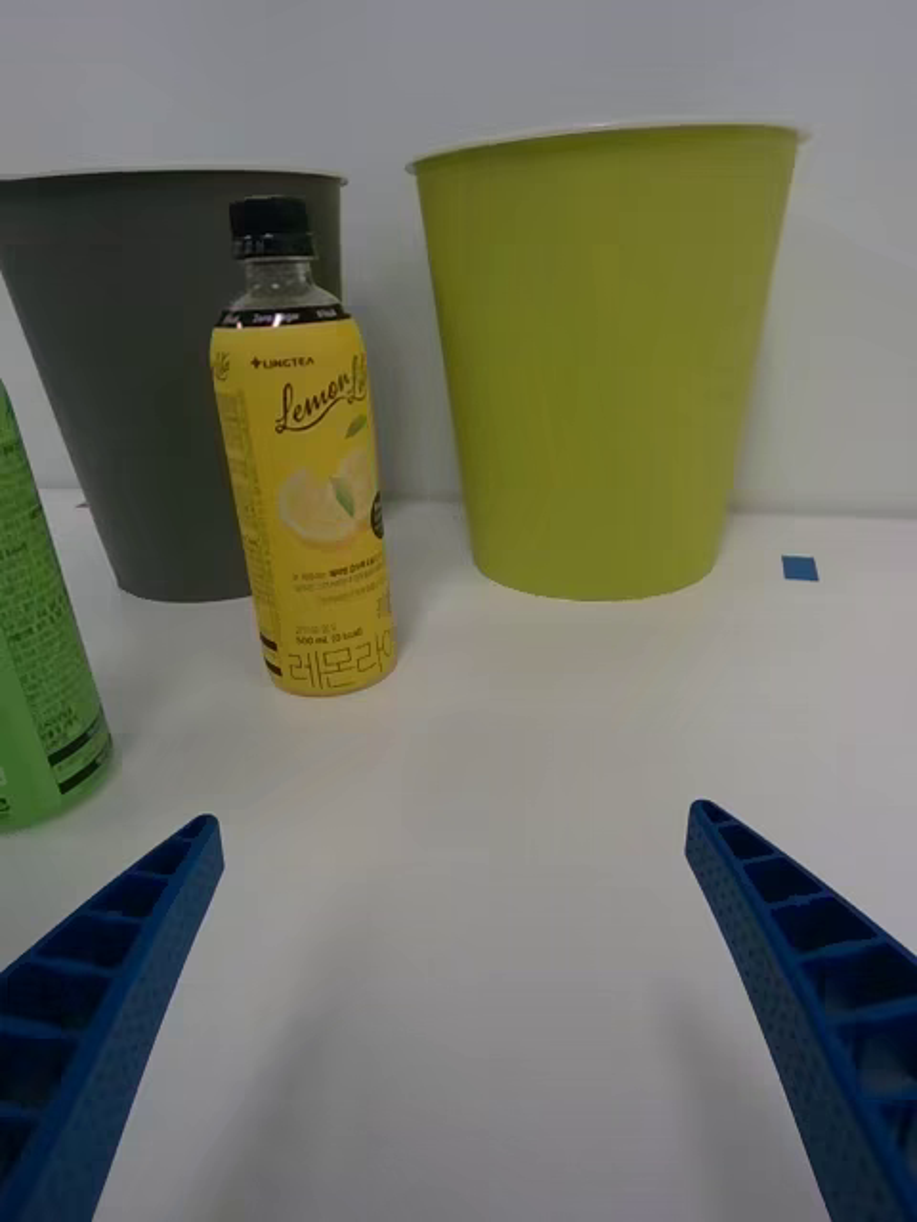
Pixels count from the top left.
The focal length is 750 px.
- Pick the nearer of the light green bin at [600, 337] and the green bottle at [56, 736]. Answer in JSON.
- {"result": "green bottle"}
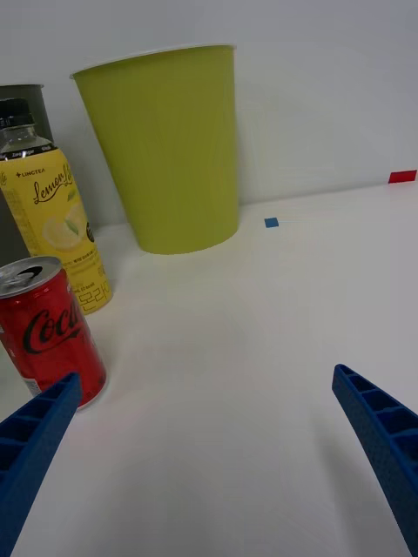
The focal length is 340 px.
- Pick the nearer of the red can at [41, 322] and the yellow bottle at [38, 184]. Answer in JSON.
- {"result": "red can"}
